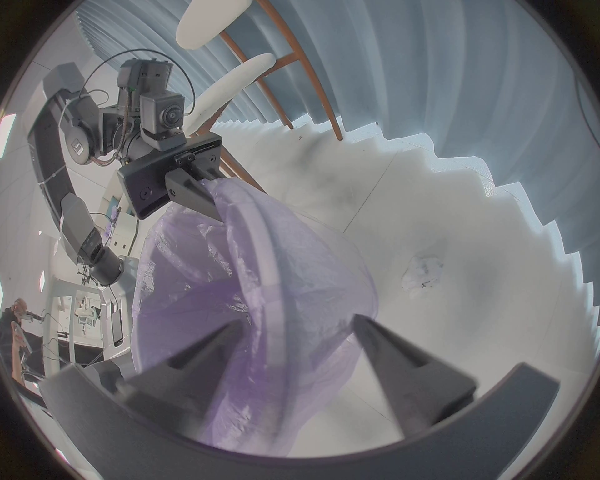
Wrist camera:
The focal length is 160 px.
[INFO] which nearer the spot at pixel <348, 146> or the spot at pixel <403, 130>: the spot at pixel <403, 130>
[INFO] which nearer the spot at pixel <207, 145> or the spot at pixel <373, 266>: the spot at pixel <207, 145>
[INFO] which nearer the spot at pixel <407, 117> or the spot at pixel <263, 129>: the spot at pixel <407, 117>
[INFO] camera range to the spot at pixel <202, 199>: 0.116 meters
